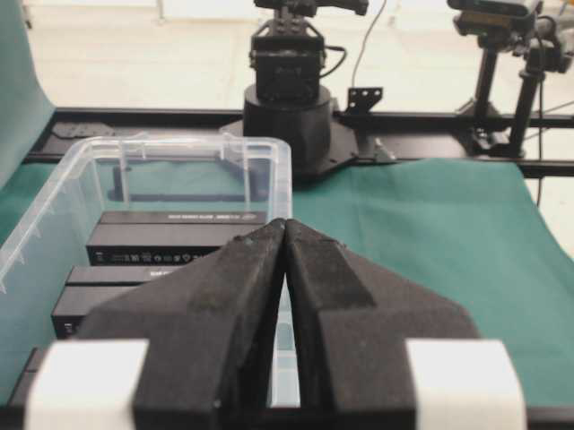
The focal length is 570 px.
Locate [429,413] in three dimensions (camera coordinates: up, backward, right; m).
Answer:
(-0.023, -0.063, 0.017)

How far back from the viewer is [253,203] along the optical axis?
0.535 m

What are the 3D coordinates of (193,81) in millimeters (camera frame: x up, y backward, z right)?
(634, -2768, -405)

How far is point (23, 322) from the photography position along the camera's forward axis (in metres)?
0.390

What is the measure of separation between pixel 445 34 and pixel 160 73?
1892 mm

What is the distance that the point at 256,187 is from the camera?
1.720 feet

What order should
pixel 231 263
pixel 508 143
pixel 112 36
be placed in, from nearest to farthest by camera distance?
pixel 231 263
pixel 508 143
pixel 112 36

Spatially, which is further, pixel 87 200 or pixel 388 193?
pixel 388 193

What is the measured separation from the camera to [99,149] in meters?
0.492

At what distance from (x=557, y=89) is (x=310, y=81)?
2.530 m

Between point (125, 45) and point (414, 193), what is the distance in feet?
9.220

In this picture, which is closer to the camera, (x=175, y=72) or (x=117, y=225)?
(x=117, y=225)

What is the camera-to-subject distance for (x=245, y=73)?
2.895 m

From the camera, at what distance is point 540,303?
0.559m

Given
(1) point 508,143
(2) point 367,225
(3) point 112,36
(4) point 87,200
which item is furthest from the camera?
(3) point 112,36

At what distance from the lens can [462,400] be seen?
0.064 meters

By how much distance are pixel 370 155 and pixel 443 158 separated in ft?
0.328

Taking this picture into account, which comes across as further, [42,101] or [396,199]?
[42,101]

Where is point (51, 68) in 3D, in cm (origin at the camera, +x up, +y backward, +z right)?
(71.5, -284.1, -112.5)

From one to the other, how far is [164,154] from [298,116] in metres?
0.267

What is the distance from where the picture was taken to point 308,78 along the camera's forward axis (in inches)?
28.99

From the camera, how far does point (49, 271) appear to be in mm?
420

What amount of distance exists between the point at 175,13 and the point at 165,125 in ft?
9.894
